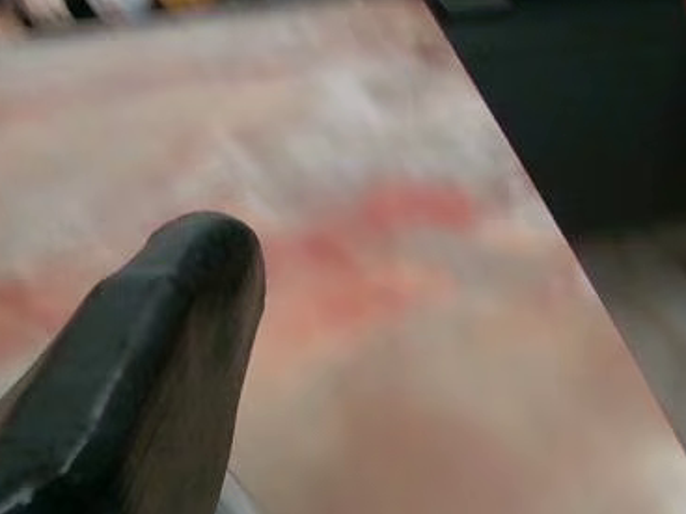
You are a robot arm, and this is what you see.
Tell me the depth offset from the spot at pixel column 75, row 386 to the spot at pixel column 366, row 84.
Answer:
Depth difference is 18.2 inches.
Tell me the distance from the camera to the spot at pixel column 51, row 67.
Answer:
Close to 30.3 inches.
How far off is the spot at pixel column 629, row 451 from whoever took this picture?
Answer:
Around 9.2 inches.
